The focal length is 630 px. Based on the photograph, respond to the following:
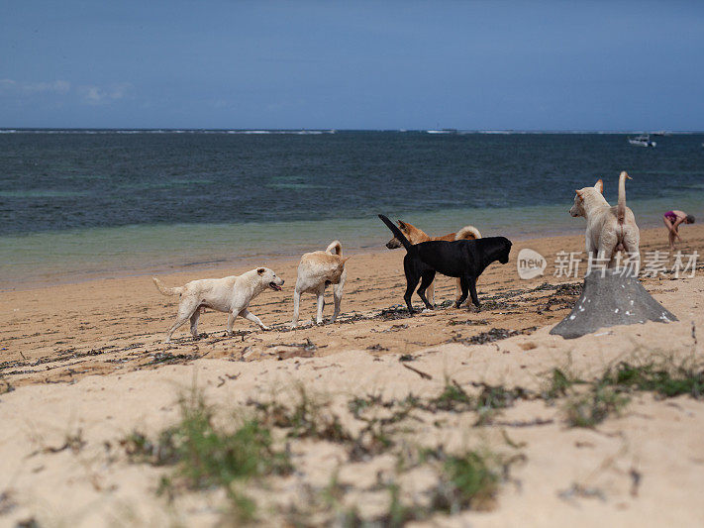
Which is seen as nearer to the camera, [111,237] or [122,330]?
[122,330]

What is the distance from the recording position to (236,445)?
362 cm

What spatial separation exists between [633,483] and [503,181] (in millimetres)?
41980

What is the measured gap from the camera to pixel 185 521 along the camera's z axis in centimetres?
300

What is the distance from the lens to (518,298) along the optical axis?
954cm

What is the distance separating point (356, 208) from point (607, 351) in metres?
24.8

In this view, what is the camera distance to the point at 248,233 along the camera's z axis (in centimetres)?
2279

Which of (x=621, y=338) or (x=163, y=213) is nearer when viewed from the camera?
(x=621, y=338)

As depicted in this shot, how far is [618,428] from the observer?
3.79 m

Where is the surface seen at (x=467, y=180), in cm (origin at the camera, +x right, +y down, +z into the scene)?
(810, -582, 4422)

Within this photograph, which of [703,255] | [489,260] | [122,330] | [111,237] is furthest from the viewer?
[111,237]

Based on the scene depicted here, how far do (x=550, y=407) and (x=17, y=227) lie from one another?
2405 cm

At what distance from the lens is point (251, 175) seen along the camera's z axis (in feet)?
156

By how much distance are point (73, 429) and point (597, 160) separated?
75.6 meters

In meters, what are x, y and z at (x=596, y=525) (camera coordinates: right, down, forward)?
(1.10, 1.18, 2.86)

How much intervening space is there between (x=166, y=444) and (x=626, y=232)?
5348 mm

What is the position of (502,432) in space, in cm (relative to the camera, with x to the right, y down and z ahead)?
(89, 99, 373)

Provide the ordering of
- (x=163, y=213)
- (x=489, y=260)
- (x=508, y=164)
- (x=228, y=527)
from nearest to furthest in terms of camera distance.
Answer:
(x=228, y=527) < (x=489, y=260) < (x=163, y=213) < (x=508, y=164)

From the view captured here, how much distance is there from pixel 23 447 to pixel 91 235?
775 inches

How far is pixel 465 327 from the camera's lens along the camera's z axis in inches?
278

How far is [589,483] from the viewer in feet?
10.4

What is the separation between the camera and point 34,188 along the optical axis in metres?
37.3

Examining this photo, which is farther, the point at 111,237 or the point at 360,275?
the point at 111,237
